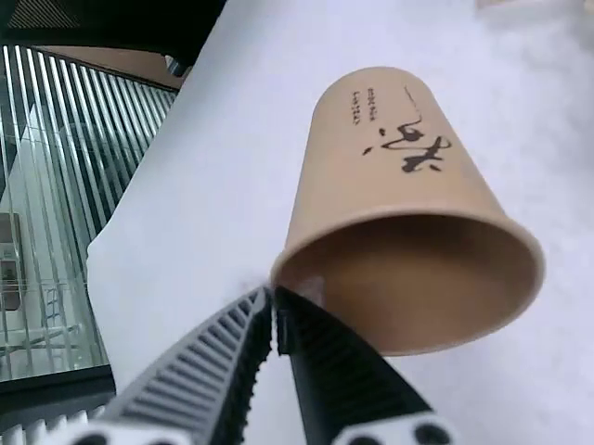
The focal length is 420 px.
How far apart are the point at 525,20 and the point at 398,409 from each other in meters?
0.22

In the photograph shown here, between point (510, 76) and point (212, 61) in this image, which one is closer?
point (510, 76)

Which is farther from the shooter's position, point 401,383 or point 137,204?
point 137,204

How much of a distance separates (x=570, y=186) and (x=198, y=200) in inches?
13.07

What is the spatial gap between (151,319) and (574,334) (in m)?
0.43

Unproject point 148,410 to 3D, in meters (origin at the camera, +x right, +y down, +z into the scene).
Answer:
(-0.030, 0.037, 0.084)

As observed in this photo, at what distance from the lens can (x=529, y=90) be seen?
0.721 ft

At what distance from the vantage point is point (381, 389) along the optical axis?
8.9 cm

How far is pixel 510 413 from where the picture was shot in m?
0.22

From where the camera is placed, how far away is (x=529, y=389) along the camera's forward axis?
0.22 meters

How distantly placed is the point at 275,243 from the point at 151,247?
219mm

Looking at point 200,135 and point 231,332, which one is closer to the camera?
point 231,332

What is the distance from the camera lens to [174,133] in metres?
0.48

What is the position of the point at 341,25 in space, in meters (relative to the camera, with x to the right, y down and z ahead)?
(0.031, -0.146, 0.310)

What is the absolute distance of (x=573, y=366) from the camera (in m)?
0.20

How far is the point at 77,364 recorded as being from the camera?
585 millimetres

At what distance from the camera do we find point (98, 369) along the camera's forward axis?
0.56 m

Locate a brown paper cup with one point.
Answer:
(408, 213)
